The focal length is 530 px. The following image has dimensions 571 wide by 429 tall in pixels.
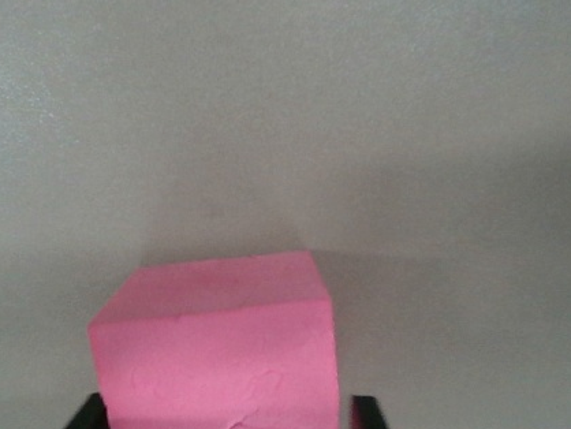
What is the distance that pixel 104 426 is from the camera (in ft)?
0.454

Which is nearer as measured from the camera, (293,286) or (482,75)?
(293,286)

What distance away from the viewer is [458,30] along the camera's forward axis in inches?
6.78

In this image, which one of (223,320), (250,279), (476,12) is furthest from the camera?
(476,12)

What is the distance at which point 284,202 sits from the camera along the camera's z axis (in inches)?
7.01

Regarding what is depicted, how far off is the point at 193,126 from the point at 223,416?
0.092 m

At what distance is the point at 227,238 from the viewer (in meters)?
0.179

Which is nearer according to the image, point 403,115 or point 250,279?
point 250,279

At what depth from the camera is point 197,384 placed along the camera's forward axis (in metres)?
0.125

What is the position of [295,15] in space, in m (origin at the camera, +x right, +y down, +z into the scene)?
(0.003, -0.063, 0.170)

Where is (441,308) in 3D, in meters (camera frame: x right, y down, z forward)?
(0.054, 0.033, 0.185)

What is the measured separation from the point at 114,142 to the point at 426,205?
106 mm

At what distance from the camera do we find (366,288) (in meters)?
0.183

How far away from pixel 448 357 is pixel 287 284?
8.1cm

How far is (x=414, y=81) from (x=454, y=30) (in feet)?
0.065

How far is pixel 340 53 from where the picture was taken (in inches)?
6.76

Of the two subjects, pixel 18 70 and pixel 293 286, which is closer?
pixel 293 286

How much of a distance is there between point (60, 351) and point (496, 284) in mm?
154

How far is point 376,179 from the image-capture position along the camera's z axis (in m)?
0.178

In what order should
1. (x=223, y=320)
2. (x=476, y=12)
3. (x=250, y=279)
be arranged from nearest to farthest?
(x=223, y=320), (x=250, y=279), (x=476, y=12)

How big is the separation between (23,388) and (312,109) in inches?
5.55

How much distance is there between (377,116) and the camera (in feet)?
0.575

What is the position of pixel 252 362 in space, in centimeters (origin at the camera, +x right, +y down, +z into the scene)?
(-0.8, 3.6, 12.5)
